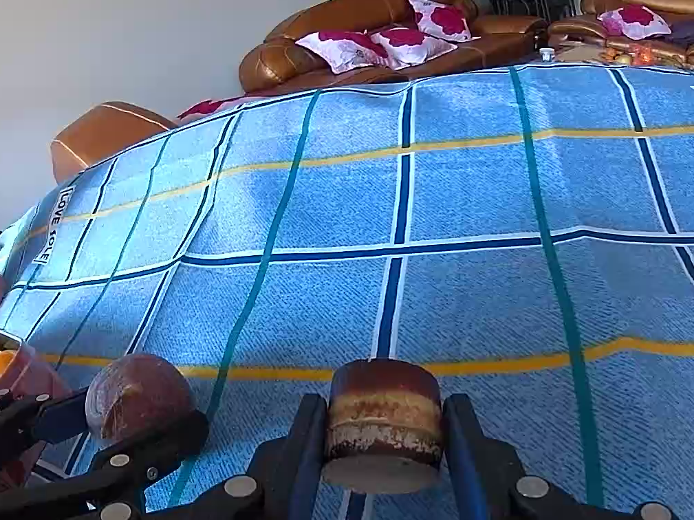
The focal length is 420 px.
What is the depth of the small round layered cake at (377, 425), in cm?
11.0
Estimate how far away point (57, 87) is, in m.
1.48
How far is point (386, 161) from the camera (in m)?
0.26
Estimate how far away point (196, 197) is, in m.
0.30
